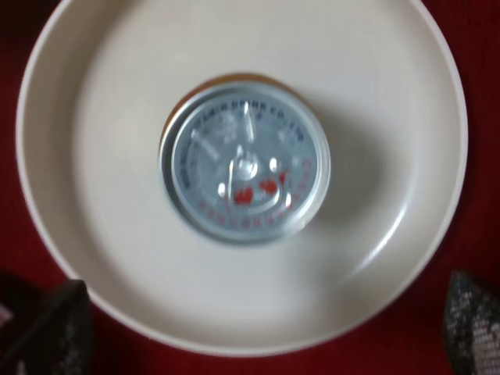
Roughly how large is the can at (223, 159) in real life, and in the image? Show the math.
Real size ≈ 6.0 cm
Opposite edges: (159, 159), (330, 159)
Apparent size = 330 − 159 = 171 px
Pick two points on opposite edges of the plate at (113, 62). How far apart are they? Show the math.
Real size ≈ 21.1 cm
Opposite edges: (20, 178), (462, 178)
Apparent size = 462 − 20 = 442 px
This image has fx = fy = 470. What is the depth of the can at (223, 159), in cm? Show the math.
Depth = focal length × real size ÷ apparent size = 470 × 6.0 ÷ 171 = 16.5 cm
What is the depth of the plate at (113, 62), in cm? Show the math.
Depth = focal length × real size ÷ apparent size = 470 × 21.1 ÷ 442 = 22.4 cm
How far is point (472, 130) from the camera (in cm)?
25.9
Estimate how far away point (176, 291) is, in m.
0.27
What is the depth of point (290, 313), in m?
0.27
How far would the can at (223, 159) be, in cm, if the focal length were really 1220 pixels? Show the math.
Depth = focal length × real size ÷ apparent size = 1220 × 6.0 ÷ 171 = 42.8 cm
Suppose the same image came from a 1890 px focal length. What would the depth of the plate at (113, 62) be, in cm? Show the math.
Depth = focal length × real size ÷ apparent size = 1890 × 21.1 ÷ 442 = 90.2 cm
